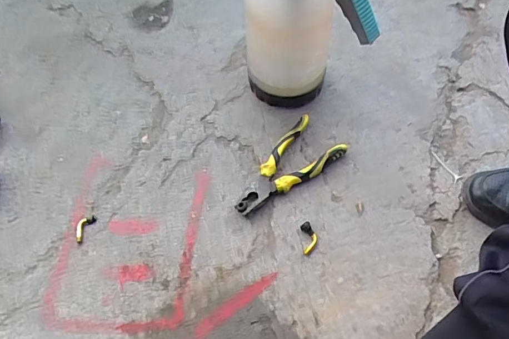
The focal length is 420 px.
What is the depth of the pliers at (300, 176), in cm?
64.2
